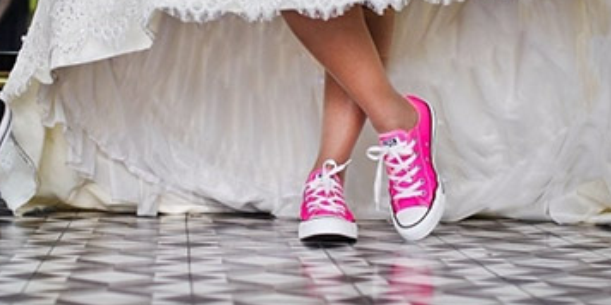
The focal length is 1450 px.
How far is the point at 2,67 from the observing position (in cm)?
490

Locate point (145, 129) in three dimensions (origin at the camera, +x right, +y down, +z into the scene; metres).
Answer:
(-0.30, -0.04, 2.71)

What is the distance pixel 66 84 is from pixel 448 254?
0.85 m

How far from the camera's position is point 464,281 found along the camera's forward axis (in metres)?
1.81

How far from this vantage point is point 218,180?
270 cm

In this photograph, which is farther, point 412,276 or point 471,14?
point 471,14

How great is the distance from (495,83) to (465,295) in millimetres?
987

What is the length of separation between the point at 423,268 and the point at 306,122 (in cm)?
83

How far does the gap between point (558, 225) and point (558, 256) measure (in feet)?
1.57

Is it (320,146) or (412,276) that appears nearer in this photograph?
(412,276)

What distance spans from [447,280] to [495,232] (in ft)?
2.05

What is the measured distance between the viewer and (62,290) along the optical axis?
1665 millimetres

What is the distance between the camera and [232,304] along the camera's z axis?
1.59 m

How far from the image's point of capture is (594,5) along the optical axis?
8.26 feet

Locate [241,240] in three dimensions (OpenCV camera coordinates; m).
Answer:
(-0.10, 0.14, 2.24)

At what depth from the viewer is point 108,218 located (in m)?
2.58

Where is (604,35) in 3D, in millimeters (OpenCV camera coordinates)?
(514, -203, 2527)

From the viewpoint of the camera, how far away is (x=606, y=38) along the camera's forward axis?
2527 millimetres

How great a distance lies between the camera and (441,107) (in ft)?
8.67

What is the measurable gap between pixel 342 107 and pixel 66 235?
0.49 m

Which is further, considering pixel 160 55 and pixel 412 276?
pixel 160 55
